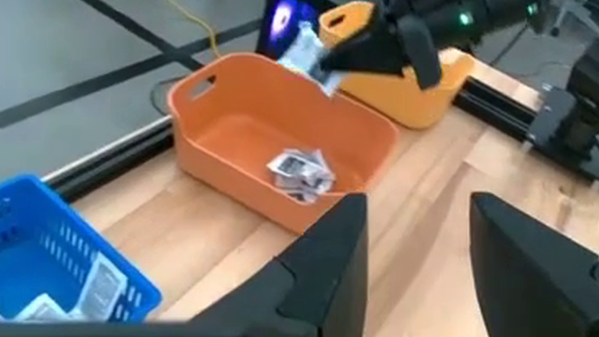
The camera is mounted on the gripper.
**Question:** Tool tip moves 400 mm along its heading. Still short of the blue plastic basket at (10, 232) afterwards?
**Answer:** No.

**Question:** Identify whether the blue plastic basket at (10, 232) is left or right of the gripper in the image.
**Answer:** Left.

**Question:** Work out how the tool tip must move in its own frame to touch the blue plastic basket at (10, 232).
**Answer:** 283 mm to the left, 153 mm down, 246 mm forward.

